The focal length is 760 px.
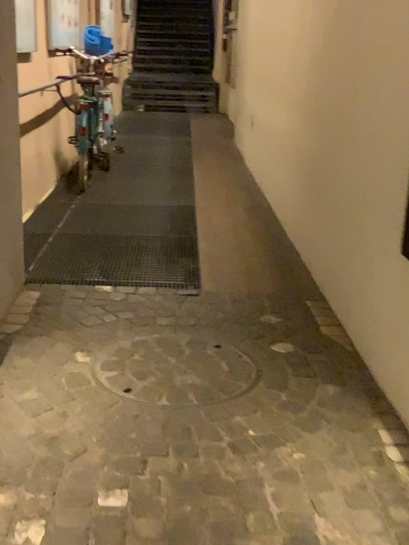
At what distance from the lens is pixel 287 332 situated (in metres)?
3.41

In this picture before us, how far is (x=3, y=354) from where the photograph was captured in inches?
119

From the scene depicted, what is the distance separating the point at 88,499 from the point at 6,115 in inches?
63.0

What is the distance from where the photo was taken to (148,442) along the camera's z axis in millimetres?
2438

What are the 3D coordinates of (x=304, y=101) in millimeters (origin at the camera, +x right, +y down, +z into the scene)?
(605, -1029, 4563)

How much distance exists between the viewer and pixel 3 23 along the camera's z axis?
2.79 m

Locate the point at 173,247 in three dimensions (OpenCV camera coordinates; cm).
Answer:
(-19, -15, 460)

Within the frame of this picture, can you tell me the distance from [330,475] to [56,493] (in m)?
0.82

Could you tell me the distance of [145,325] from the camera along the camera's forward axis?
3.40 m

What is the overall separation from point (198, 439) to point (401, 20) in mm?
1658

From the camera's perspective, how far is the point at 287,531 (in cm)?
205

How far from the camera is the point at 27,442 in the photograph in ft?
7.86

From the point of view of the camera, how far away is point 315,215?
13.9ft

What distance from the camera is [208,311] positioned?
3.62 meters

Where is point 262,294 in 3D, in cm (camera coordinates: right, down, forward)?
(29, 11, 388)
